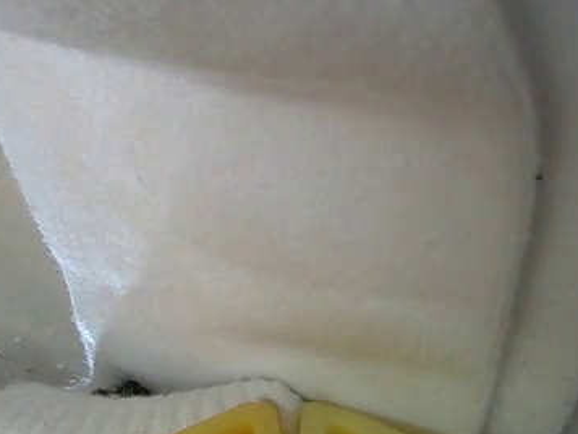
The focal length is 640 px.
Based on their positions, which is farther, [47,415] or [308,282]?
[47,415]

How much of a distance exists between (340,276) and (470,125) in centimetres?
2.7

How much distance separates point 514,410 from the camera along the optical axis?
0.252 ft

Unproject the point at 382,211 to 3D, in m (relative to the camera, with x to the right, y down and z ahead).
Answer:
(0.011, -0.001, 0.072)

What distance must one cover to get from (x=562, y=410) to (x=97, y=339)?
0.083 metres

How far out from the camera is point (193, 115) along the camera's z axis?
0.080m

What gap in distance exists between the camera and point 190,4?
0.068 meters

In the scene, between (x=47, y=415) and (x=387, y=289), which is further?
(x=47, y=415)

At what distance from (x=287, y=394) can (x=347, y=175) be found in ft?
0.121

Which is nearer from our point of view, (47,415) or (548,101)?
(548,101)

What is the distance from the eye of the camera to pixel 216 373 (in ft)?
0.344

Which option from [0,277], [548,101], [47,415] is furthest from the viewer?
[0,277]

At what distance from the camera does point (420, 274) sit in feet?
0.242

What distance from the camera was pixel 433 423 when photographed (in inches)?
3.27

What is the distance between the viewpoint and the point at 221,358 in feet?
0.335

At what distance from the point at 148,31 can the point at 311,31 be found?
0.022m

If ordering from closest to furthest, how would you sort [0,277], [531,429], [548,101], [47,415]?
[548,101] → [531,429] → [47,415] → [0,277]

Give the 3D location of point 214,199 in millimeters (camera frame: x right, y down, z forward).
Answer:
(-10, -2, 84)

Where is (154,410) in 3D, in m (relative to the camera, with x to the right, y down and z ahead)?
(-0.021, 0.031, 0.101)

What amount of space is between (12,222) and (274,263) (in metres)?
0.066

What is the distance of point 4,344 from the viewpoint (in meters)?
0.162

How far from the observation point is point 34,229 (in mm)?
121
